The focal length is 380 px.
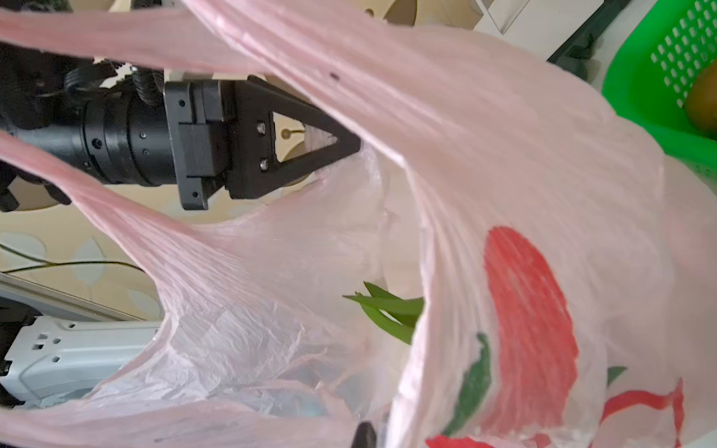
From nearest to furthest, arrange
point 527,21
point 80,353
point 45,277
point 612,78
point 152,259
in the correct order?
point 152,259 < point 612,78 < point 80,353 < point 527,21 < point 45,277

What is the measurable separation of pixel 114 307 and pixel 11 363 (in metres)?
0.356

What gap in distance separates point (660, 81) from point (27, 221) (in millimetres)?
803

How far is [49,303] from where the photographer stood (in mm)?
631

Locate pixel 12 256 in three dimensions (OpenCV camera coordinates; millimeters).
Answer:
(-530, 47, 607)

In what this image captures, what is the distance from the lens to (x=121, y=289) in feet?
2.253

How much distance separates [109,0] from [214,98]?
450 millimetres

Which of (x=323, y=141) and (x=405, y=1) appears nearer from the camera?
(x=323, y=141)

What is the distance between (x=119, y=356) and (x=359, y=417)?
28.1 cm

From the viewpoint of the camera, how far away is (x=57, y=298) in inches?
25.43

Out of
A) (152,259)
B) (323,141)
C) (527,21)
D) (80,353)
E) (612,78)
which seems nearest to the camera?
(152,259)

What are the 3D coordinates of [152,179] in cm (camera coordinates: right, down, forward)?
(-12.6, -2.5, 23.8)

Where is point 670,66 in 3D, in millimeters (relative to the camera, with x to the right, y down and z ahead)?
(241, -114, 277)

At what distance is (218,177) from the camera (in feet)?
0.740

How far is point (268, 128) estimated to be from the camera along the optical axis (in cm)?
23.6

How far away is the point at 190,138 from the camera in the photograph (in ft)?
0.668

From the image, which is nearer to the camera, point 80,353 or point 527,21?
point 80,353

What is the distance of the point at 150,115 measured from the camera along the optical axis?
0.224 metres

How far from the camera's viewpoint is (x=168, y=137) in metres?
0.224

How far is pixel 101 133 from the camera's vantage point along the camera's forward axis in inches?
8.81

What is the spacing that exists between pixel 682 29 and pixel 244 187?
335 millimetres

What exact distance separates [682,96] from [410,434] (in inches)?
13.80

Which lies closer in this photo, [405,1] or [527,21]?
[527,21]
